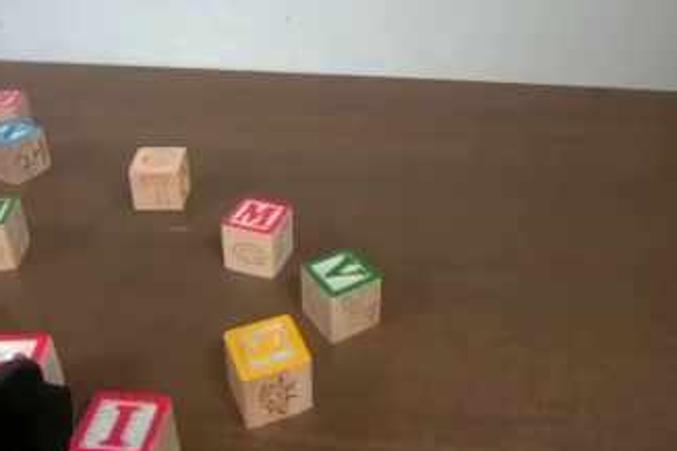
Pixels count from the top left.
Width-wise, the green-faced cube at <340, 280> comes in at 4 cm.
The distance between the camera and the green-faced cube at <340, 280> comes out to 33 cm.
